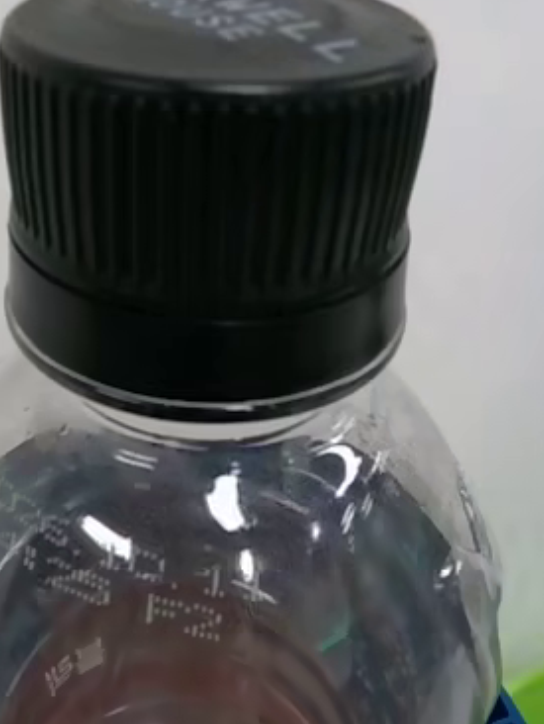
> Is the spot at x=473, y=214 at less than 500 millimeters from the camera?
Yes.
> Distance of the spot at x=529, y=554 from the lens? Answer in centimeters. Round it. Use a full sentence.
The spot at x=529, y=554 is at a depth of 33 centimeters.
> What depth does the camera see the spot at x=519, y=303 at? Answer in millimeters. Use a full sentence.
The spot at x=519, y=303 lies at roughly 290 millimeters from the camera.
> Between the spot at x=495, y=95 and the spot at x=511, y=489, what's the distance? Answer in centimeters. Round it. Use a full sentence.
A straight line from the spot at x=495, y=95 to the spot at x=511, y=489 would be 15 centimeters long.
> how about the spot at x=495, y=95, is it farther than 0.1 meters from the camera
Yes.
